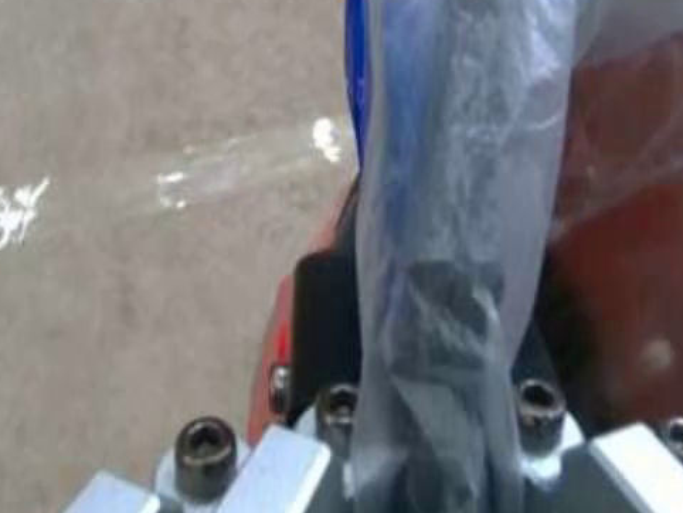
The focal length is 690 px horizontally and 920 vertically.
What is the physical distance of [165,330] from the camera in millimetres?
525

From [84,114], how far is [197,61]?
0.106 metres

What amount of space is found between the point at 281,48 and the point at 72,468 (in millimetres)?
334

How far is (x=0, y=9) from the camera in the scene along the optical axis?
1.991 ft

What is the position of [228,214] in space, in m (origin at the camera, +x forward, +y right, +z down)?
(0.573, -0.093, -0.026)

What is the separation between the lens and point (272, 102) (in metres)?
0.624

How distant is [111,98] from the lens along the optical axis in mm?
593

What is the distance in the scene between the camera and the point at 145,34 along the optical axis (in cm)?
62.6

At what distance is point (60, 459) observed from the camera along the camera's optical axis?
0.476 meters

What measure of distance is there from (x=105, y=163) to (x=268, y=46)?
6.86 inches

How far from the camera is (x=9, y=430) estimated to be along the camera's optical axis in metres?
0.476

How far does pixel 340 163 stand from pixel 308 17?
0.429 ft

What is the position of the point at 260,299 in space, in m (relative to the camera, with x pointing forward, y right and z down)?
(0.548, -0.064, 0.026)

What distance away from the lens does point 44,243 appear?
0.533 metres

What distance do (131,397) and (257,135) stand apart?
8.06 inches

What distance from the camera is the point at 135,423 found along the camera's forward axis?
0.496 metres

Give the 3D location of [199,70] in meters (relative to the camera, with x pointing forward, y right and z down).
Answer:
(0.622, -0.128, -0.126)
